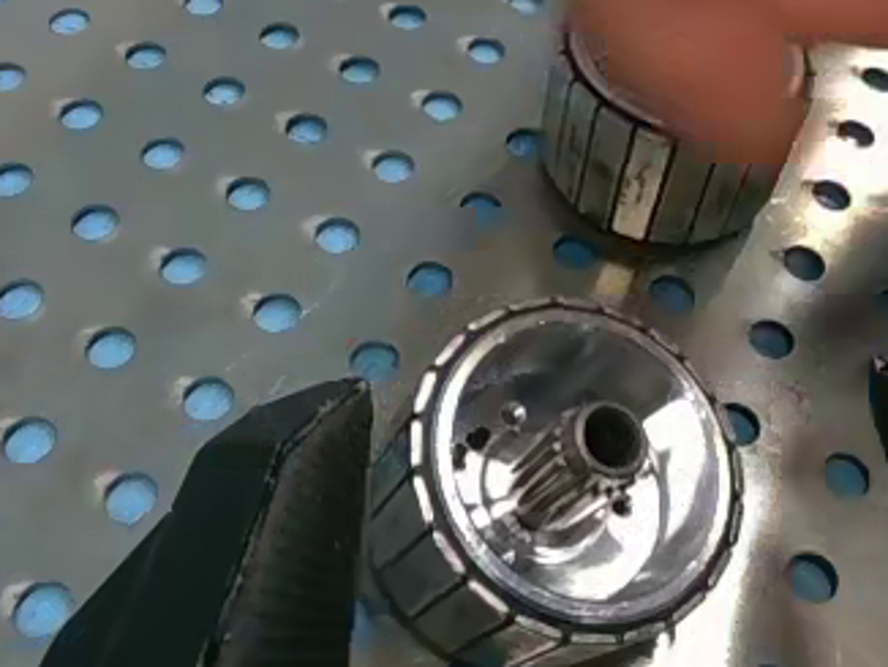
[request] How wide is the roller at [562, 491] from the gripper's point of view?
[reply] 3.6 centimetres
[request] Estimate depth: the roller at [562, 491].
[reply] 11.0 centimetres
